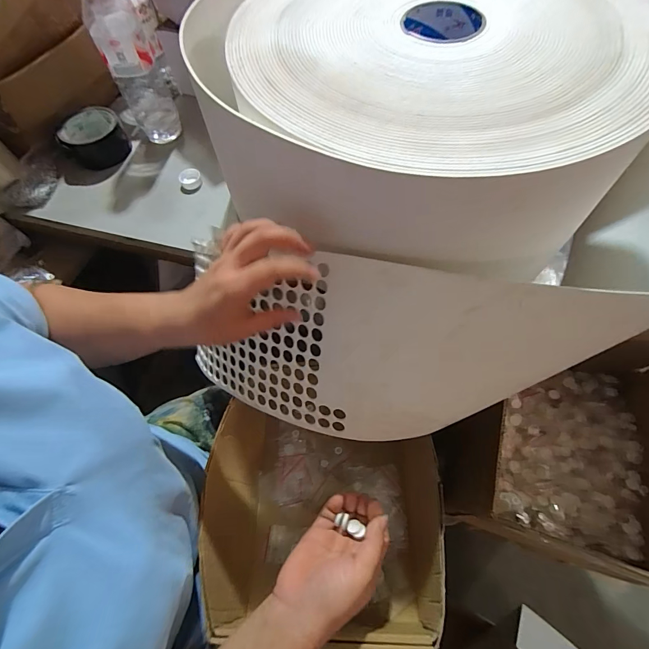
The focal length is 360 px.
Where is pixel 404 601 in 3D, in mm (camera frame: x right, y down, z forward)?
(88, 305, 392)

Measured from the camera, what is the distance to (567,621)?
919 mm

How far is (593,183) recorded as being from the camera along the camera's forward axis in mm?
341

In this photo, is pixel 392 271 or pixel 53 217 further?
pixel 53 217

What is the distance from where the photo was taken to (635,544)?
0.46 metres

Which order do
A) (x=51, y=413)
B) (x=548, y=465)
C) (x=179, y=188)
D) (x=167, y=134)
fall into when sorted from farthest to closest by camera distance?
1. (x=167, y=134)
2. (x=179, y=188)
3. (x=548, y=465)
4. (x=51, y=413)

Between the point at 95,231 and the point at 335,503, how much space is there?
1.650ft

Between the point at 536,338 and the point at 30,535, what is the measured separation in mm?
389

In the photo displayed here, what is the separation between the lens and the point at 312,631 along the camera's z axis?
10.80 inches

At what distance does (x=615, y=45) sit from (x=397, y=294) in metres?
0.29

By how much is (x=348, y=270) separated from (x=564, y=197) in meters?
0.21

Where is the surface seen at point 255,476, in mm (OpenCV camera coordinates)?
(-94, 207, 490)

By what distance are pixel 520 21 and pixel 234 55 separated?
27.3 centimetres

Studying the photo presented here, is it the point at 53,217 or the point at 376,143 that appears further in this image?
the point at 53,217

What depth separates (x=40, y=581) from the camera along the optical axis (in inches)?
7.98

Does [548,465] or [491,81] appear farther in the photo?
[548,465]

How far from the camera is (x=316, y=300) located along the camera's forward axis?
0.36m

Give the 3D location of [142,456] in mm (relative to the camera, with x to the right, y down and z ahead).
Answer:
(-154, 112, 307)

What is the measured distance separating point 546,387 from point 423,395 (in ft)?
1.29

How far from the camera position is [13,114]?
53.4cm

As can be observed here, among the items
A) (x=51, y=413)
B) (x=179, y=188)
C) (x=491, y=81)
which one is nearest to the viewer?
(x=51, y=413)

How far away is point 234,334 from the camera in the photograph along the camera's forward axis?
1.052 ft

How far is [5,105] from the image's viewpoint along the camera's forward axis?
0.52 meters
